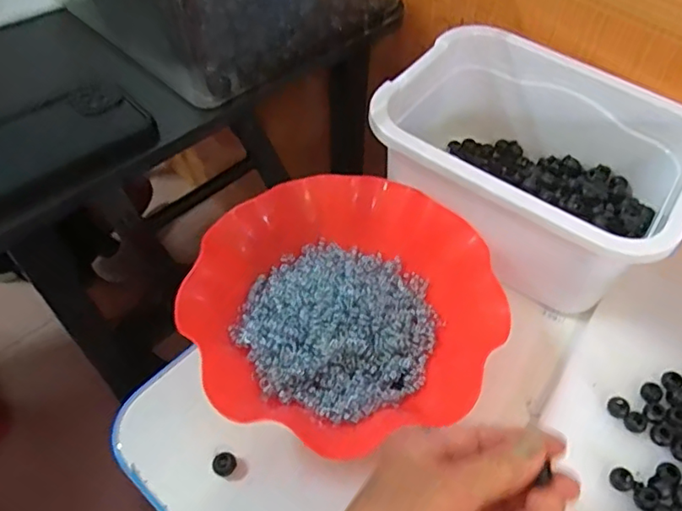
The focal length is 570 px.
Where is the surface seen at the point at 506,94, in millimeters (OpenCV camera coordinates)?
(163, -158, 545)

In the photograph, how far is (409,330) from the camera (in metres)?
0.442

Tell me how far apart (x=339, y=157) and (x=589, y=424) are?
1.386 feet

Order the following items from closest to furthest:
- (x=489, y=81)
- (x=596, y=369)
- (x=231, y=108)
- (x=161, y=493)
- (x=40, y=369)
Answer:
(x=161, y=493) < (x=596, y=369) < (x=231, y=108) < (x=489, y=81) < (x=40, y=369)

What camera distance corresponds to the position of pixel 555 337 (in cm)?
46.0

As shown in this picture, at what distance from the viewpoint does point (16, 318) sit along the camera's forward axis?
47.13 inches

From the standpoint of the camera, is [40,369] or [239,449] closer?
[239,449]

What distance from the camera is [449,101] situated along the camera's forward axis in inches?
22.25

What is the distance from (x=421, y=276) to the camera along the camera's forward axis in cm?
47.8

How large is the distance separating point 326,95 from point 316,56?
120mm

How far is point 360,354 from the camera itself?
0.427 metres

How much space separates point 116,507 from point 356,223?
854mm

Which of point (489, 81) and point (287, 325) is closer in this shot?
point (287, 325)

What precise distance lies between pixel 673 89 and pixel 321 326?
0.355 meters

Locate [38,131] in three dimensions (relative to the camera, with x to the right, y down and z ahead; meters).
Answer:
(-0.220, -0.090, 0.433)

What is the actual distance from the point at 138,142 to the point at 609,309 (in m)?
0.405

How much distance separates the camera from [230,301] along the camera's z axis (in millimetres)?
490

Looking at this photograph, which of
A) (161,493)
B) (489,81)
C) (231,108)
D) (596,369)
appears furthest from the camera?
(489,81)

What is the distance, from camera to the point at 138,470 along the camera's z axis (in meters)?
0.398

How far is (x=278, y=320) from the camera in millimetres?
425

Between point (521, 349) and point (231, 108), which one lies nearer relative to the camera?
point (521, 349)

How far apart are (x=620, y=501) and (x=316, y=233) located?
30.6 centimetres

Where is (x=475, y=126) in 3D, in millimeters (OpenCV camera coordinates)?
(141, -134, 581)
